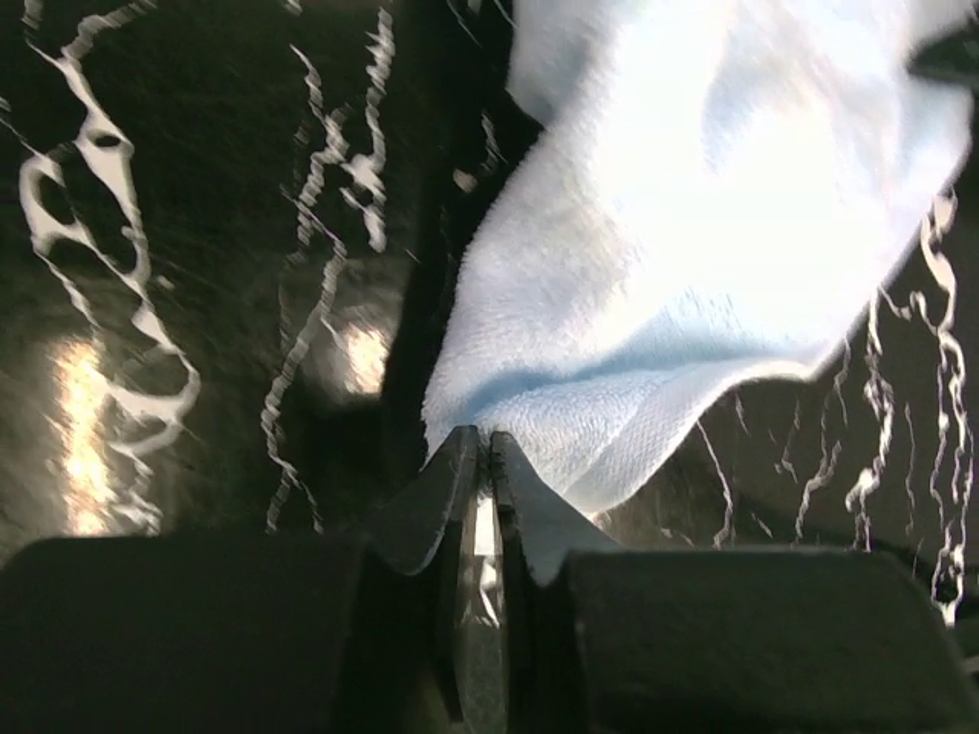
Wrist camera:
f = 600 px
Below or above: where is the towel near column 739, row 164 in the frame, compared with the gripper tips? above
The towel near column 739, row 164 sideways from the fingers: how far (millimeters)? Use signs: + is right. +83
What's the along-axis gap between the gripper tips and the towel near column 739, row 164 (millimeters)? 97
